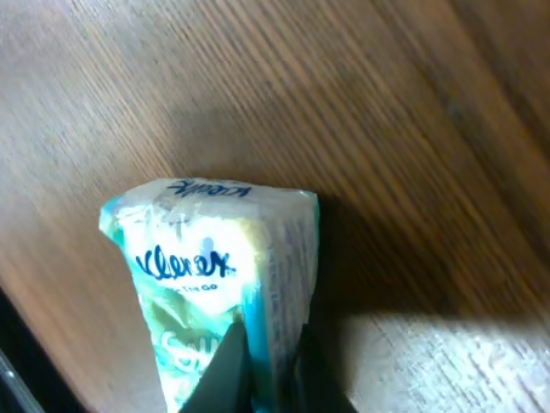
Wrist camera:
Q: How far is the spot at (137, 134) from where the picture was taken? In cm, please. Roughly is fine.
A: It's 12 centimetres away.
Q: For the spot at (519, 356) and the spot at (232, 157), which is farther from the camera?
A: It would be the spot at (232, 157).
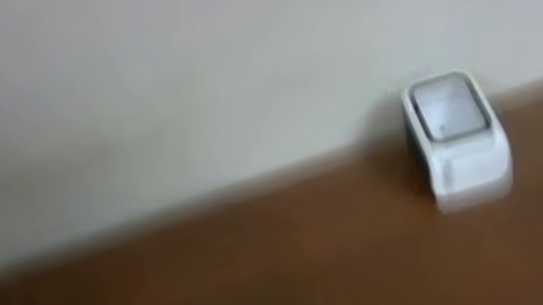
Q: How far is the spot at (6, 91) from where the picture was taken? In cm, please. Roughly is fine.
A: It's 52 centimetres away.
Q: For the spot at (316, 207) and the spot at (486, 279), which is farther from the camera?
A: It would be the spot at (316, 207).
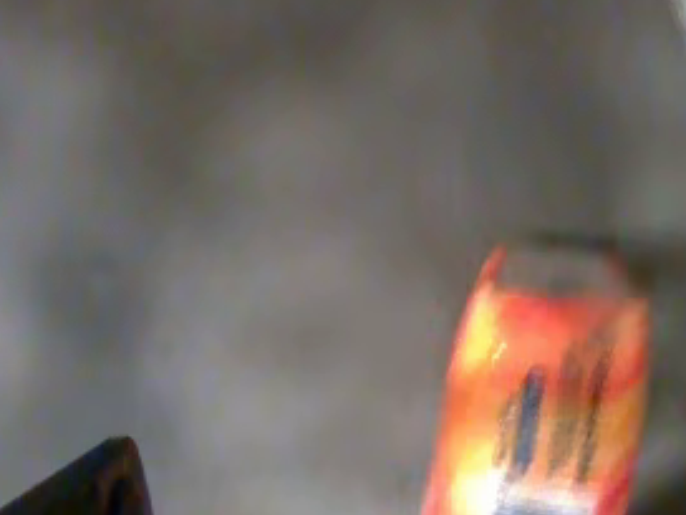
Q: How far is the spot at (566, 225) from where the picture was taken? In cm, please. Roughly is fine.
A: It's 16 centimetres away.
